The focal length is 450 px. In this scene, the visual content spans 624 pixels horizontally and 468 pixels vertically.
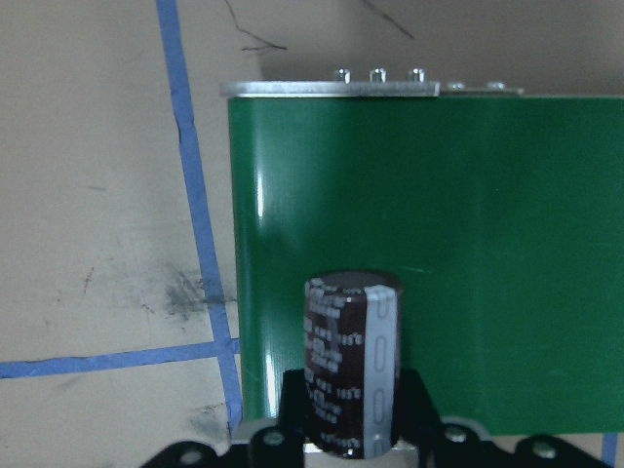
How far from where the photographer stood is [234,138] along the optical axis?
17.5 cm

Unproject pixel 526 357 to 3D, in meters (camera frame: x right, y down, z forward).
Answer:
(0.092, 0.054, 0.196)

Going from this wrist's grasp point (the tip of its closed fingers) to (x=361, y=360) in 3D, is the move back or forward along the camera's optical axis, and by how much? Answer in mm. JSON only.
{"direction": "back", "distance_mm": 30}

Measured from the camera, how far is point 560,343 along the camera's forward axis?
19.5 centimetres

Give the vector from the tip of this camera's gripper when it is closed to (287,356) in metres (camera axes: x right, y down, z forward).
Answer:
(-0.024, -0.006, 0.032)

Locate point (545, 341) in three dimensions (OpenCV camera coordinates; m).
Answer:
(0.099, 0.047, 0.195)

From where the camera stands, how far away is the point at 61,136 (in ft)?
0.78

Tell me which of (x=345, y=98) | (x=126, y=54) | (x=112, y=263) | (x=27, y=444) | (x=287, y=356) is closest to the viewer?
(x=345, y=98)

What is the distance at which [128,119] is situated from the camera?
237mm

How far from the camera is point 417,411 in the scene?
128 mm

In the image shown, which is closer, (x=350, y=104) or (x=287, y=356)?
(x=350, y=104)

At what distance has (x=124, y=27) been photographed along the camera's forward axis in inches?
8.90

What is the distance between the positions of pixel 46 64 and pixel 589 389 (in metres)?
0.30

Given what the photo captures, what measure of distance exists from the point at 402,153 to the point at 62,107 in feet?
0.59

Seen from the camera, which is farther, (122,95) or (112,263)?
(112,263)

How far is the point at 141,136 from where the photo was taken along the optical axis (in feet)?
0.79

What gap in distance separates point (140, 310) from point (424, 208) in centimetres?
17.7

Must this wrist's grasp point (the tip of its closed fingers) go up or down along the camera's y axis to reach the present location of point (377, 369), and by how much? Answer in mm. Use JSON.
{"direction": "up", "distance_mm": 19}

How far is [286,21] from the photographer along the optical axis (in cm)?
22.7

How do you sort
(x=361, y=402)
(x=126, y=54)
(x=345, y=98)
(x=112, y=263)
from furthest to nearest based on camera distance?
(x=112, y=263)
(x=126, y=54)
(x=345, y=98)
(x=361, y=402)

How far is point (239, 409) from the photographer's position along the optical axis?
0.28 metres

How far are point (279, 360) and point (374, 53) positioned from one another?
159 millimetres

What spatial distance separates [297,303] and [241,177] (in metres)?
0.06

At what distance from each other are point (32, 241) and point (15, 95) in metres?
0.08

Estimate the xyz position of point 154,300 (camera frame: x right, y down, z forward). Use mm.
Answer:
(-94, 39, 262)

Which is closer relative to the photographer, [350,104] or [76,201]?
[350,104]

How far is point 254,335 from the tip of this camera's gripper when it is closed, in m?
0.05
